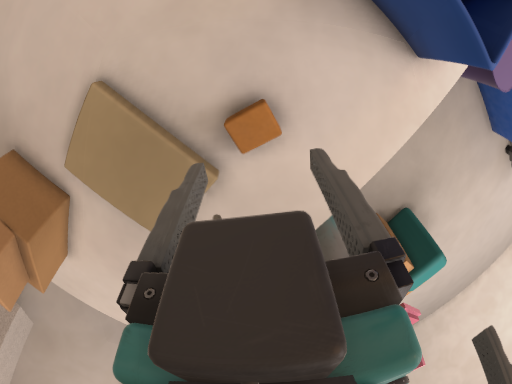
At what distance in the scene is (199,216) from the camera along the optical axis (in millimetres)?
347

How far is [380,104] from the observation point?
0.249m

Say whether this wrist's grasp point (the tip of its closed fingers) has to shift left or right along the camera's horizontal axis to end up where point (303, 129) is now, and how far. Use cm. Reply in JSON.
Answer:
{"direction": "right", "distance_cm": 6.0}

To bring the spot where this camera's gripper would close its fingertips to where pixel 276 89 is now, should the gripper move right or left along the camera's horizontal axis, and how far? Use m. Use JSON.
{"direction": "right", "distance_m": 0.023}

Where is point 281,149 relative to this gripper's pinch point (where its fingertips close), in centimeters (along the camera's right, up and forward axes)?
(3.3, 3.6, 12.0)

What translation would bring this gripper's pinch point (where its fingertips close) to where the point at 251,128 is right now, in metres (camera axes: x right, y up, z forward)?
(-0.006, 0.051, 0.074)

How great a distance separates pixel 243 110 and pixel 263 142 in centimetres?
4.4

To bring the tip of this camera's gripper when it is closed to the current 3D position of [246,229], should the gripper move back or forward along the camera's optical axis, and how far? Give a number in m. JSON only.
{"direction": "back", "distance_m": 0.120}

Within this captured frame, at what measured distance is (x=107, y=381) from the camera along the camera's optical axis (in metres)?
0.874

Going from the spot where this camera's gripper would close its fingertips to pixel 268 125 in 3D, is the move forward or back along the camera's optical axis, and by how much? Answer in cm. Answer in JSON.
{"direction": "forward", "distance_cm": 7.2}

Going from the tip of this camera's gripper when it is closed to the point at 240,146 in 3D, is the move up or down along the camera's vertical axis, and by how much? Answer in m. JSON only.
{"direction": "up", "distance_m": 0.032}

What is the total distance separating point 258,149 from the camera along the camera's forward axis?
287mm

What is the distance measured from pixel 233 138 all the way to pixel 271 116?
5.0 cm

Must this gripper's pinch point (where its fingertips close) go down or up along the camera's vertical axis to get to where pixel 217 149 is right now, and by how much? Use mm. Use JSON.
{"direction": "up", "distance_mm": 36}

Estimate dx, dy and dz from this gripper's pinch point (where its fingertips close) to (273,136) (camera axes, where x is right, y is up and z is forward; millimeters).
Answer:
(19, 43, 79)

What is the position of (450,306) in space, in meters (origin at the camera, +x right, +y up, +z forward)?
(3.278, -1.929, 2.320)

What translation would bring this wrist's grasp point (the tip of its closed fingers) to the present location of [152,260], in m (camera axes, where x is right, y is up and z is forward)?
(-0.045, -0.050, -0.084)

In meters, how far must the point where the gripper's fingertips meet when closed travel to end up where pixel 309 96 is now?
0.142

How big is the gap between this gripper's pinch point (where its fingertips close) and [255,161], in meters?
0.131

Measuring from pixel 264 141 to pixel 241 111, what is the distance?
0.146 feet
